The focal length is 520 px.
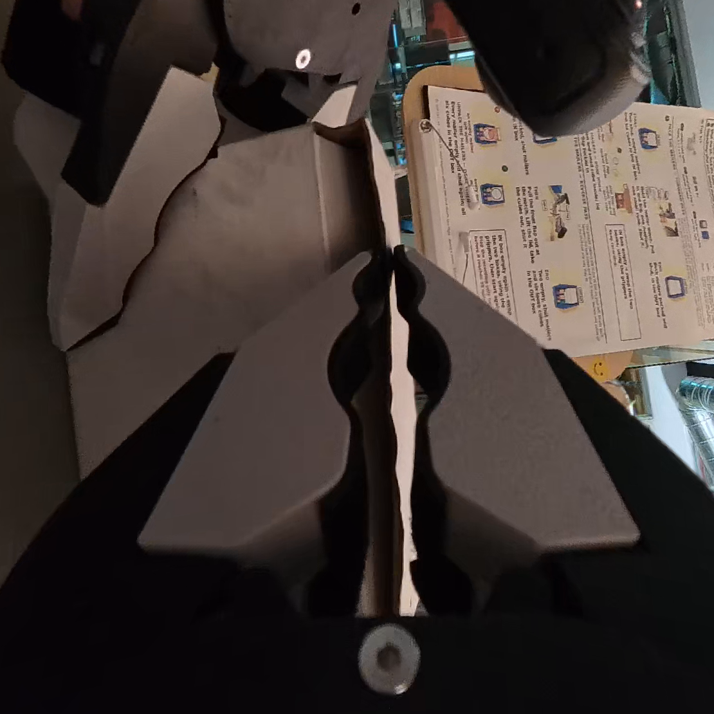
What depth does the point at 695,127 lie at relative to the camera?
0.575m

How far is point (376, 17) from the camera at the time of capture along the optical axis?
152mm

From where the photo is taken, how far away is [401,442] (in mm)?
149

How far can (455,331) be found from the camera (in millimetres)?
99

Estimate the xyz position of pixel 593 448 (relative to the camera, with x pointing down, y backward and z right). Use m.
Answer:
(0.013, -0.076, 0.035)

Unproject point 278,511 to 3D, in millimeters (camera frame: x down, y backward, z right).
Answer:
(19, -72, -10)

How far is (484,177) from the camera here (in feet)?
1.642

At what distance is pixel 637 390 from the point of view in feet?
13.816

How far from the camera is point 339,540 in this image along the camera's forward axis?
3.05 inches

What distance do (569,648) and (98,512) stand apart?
0.193 feet

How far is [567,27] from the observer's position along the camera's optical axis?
8.6 cm

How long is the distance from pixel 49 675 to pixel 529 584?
0.051 m

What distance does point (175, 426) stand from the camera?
8.5 centimetres

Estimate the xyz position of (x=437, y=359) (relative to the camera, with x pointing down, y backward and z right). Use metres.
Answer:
(0.000, -0.096, 0.016)
